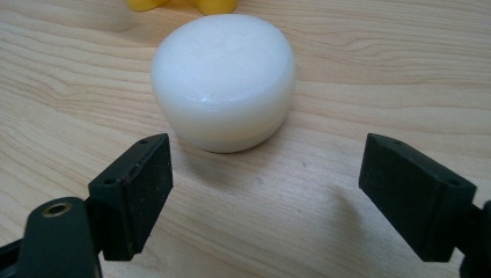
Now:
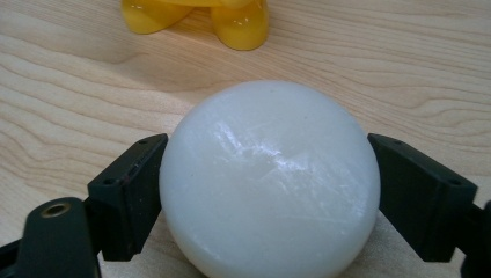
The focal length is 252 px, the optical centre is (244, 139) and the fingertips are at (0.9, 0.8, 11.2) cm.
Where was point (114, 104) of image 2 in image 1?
[119, 57]
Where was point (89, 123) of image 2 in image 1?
[101, 70]
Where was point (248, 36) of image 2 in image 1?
[220, 5]
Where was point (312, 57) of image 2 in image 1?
[270, 18]
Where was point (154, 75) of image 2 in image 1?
[150, 37]
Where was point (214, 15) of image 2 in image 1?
out of view
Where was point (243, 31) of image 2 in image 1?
[217, 1]
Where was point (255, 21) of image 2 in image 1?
out of view
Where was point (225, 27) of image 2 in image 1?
[203, 0]
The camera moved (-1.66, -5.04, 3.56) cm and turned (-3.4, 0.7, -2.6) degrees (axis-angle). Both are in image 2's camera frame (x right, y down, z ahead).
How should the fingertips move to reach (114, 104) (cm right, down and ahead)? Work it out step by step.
In image 1: (119, 57)
Lens distortion: small
Corrected for the turn = (119, 57) rotated by (3.4, -0.7, 2.6) degrees = (117, 34)
Parallax in y = 34 − 104 = -70 px
Pixels from centre = 34 − 139 = -105 px
Depth = (focal length × move down − pixels from centre × move ahead) / parallax = (252 × (-5.04) − (-105) × 3.56) / (-70) = (-1270.08 − (-373.8)) / (-70) = -896.28 / (-70) = 12.8 cm
Right of the camera = (x − centre x) × depth / focal length = (114 − 244) × 12.8 / 252 = -6.6 cm
Down from the camera = (y − centre y) × depth / focal length = (104 − 139) × 12.8 / 252 = -1.8 cm
Offset = (right, down, depth) − fingertips = (-6.6, -1.8, 12.8) − (0.9, 0.8, 11.2) = (-7.5, -2.6, 1.6) cm
Between the fingers? no
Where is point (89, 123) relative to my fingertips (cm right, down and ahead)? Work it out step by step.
In image 1: (101, 70)
Lens distortion: small
Corrected for the turn = (101, 70) rotated by (3.4, -0.7, 2.6) degrees = (98, 46)
Parallax in y = 46 − 123 = -77 px
Pixels from centre = 46 − 139 = -93 px
Depth = (focal length × move down − pixels from centre × move ahead) / parallax = (252 × (-5.04) − (-93) × 3.56) / (-77) = (-1270.08 − (-331.08)) / (-77) = -939 / (-77) = 12.2 cm
Right of the camera = (x − centre x) × depth / focal length = (89 − 244) × 12.2 / 252 = -7.5 cm
Down from the camera = (y − centre y) × depth / focal length = (123 − 139) × 12.2 / 252 = -0.8 cm
Offset = (right, down, depth) − fingertips = (-7.5, -0.8, 12.2) − (0.9, 0.8, 11.2) = (-8.4, -1.6, 1.0) cm
Between the fingers? no
